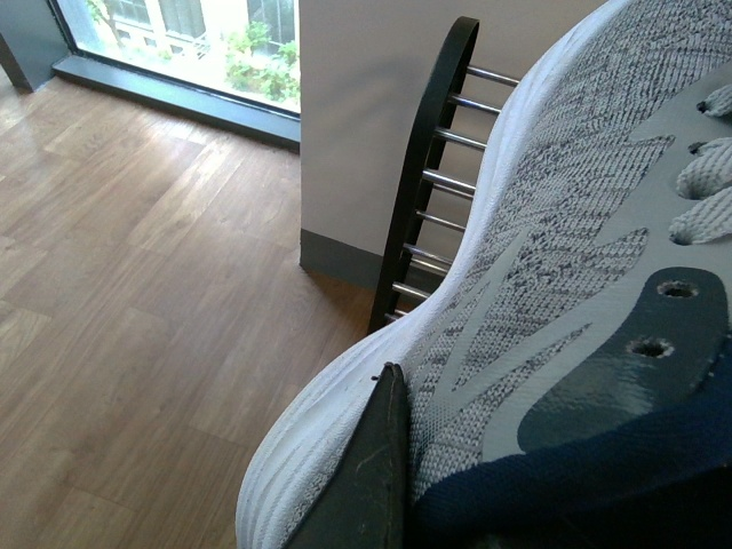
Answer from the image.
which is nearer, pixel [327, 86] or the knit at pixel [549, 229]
the knit at pixel [549, 229]
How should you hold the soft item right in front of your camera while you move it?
Grip it firmly but gently, without crushing the fabric.
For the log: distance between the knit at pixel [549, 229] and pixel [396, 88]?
48.6 cm
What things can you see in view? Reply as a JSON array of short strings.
["shoe", "gripper finger", "rack with metal rods", "wood-look floor", "wall", "window"]
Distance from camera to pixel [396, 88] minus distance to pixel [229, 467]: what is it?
-13.9 cm
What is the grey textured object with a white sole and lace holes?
It is a grey knit sneaker.
